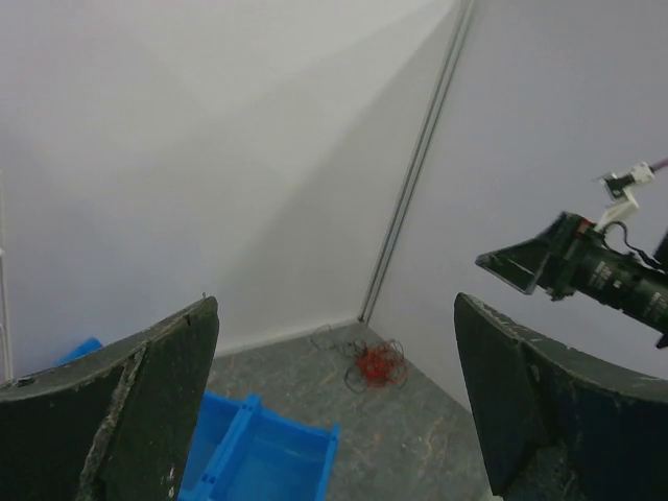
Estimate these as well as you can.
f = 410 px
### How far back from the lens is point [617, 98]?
It's 0.744 m away.

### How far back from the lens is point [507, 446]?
It's 0.101 m away.

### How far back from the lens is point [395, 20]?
It's 0.844 m away.

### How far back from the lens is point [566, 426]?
It's 0.076 m away.

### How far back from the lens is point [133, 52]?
It's 0.582 m away.

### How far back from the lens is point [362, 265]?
It's 1.149 m away.

